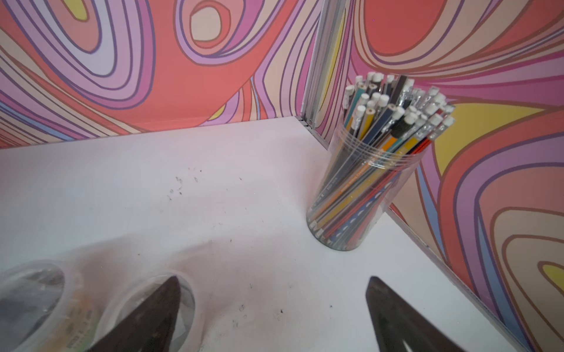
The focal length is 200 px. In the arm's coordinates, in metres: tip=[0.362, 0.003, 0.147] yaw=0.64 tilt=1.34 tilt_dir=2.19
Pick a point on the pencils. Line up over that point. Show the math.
Pencils: at (360, 183)
Going straight down, the gripper lands: below the picture
Gap right in the picture ≈ 0.091 m
Gap up in the picture ≈ 0.111 m
Picture right, in the arm's axes = (cos(yaw), sin(yaw)) = (cos(0.64), sin(0.64)) = (0.802, 0.597)
Picture up, in the arm's axes = (-sin(yaw), cos(yaw)) = (-0.597, 0.802)
Move = gap right × picture right + gap up × picture up = 0.091 × (0.802, 0.597) + 0.111 × (-0.597, 0.802) = (0.007, 0.143) m
New position = tip + move = (0.362, 0.003) + (0.007, 0.143) = (0.369, 0.146) m
Distance to move = √(0.007² + 0.143²) = 0.143 m
Lined up already (within 0.02 m)? 0.143 ≥ 0.02, so no
